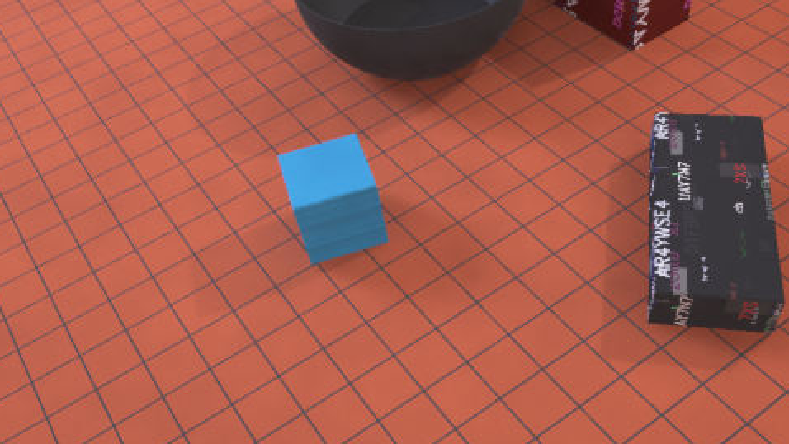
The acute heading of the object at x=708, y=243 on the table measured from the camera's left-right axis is 78°.
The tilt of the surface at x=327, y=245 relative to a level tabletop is 90°.
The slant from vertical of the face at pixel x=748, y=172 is 90°.
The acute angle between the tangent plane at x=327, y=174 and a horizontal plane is 0°.
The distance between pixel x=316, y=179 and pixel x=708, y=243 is 17 centimetres.
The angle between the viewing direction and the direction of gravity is 44°.
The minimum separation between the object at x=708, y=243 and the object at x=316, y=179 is 12 centimetres.
